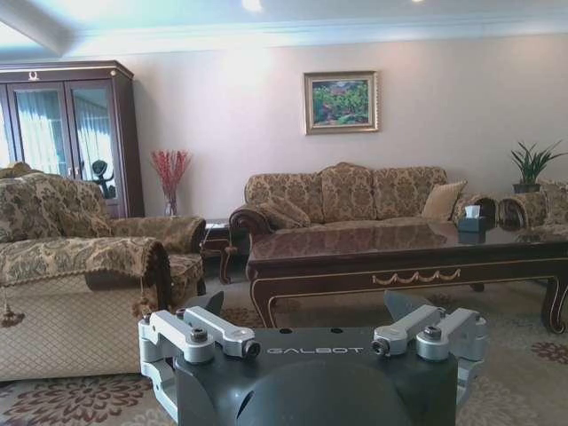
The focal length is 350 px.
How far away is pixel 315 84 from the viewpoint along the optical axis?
11.940 ft

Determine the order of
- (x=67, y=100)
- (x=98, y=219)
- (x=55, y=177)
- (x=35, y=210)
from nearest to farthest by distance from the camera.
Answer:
(x=35, y=210), (x=55, y=177), (x=98, y=219), (x=67, y=100)

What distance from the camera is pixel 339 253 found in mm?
1708

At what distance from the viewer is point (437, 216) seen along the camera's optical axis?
3163 mm

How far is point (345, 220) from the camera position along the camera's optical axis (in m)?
3.437

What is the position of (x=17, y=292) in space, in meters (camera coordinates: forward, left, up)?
(1.381, 1.066, -0.299)

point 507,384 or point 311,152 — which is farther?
point 311,152

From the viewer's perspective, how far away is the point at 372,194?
3.492 meters

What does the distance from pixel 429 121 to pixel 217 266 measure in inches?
106.57

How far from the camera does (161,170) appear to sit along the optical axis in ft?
11.377

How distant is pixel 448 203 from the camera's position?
3.089 meters

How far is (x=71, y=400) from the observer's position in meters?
1.447

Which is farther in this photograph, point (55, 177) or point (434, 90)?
point (434, 90)

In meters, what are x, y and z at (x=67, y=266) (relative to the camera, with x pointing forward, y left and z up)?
(1.357, 0.849, -0.192)

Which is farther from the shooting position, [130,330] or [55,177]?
[55,177]

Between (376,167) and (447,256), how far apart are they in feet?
7.163

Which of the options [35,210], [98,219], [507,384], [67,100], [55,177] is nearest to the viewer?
[507,384]

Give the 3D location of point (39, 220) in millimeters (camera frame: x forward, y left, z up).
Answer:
(1617, 1145, -14)

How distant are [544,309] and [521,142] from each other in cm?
262.2

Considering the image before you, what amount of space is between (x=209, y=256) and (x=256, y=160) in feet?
3.665

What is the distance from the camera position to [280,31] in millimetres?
3581

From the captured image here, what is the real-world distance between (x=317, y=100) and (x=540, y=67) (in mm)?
2429

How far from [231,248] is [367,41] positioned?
257.0 cm
